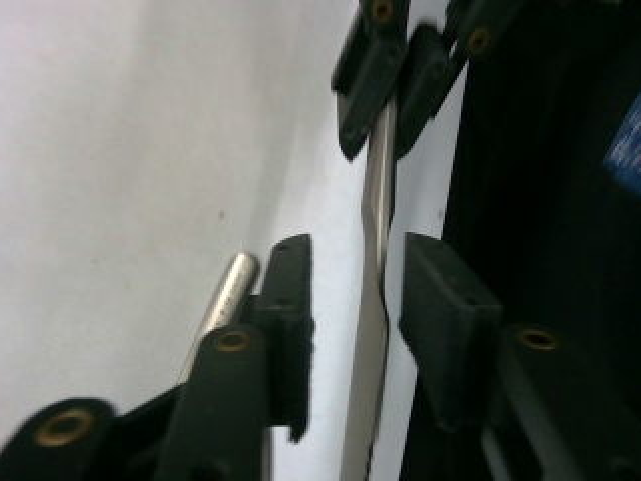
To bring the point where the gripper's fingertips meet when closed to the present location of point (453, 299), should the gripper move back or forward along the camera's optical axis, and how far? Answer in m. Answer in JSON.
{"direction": "back", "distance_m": 0.035}

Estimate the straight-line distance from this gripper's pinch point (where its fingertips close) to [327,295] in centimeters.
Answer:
7.5

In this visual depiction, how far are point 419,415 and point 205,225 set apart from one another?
0.406ft

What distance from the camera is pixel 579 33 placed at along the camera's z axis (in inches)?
9.25

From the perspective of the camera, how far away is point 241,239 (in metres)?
0.187

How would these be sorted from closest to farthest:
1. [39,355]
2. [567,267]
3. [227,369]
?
[227,369] < [39,355] < [567,267]

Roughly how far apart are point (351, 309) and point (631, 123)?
0.178 meters

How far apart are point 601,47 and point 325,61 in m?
0.156

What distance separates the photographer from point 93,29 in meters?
0.194

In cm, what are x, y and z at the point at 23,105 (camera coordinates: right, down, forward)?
(-12.9, -5.9, 18.8)

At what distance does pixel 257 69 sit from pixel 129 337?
12.9 centimetres

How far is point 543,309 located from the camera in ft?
0.709

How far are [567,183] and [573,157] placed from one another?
0.048 ft

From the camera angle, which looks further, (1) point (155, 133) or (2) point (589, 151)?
(2) point (589, 151)

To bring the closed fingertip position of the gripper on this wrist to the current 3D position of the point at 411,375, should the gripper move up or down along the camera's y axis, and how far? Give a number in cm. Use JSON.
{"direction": "down", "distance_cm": 5.0}

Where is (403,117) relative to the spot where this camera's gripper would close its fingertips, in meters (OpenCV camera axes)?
(0.014, -0.044, 0.014)

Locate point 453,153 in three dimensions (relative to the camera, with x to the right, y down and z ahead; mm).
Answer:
(60, -40, 197)

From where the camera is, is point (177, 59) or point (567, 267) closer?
point (177, 59)

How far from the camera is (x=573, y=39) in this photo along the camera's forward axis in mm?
235

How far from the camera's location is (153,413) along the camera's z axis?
67mm

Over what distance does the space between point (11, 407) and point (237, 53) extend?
17.7cm

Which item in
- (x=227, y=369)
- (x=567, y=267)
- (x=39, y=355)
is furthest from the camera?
(x=567, y=267)

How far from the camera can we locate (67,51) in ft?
0.630

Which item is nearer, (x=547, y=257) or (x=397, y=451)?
(x=397, y=451)

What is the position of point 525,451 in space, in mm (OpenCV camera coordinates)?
(30, 31, 64)

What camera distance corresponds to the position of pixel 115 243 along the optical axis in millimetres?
184

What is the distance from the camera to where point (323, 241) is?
0.189 meters
